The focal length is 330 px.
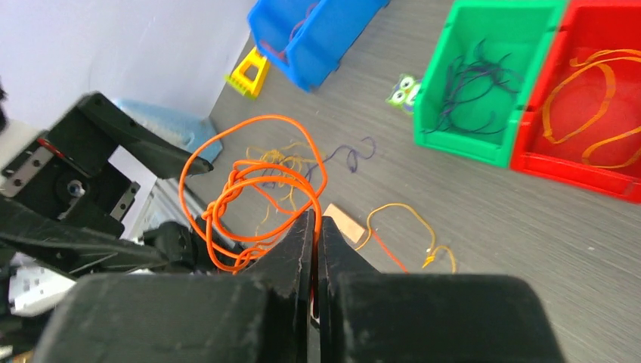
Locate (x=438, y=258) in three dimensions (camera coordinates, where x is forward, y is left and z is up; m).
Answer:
(0.432, -0.153, -0.100)

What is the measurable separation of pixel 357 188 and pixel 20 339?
22.18 inches

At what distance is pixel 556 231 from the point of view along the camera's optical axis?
368 millimetres

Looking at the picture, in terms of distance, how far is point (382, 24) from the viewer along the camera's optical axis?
55.4 cm

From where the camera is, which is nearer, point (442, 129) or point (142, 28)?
point (442, 129)

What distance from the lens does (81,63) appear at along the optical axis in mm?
613

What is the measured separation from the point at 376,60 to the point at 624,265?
1.379 feet

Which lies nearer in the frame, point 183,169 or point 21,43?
point 183,169

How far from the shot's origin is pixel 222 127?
0.734 meters

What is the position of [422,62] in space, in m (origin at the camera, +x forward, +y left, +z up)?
(0.499, -0.153, 0.184)

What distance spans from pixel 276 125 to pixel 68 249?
0.436 m

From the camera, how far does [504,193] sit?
40.4 centimetres

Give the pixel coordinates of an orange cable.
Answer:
(227, 198)

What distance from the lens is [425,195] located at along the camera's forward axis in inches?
17.97

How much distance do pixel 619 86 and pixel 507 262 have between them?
231 mm

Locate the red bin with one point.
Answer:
(574, 178)

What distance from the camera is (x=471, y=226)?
0.418m

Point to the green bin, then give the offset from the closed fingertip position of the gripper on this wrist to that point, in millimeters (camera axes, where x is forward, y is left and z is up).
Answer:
[461,147], offset (256, -176, 60)

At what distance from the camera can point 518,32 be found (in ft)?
1.302

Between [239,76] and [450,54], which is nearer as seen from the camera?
[450,54]
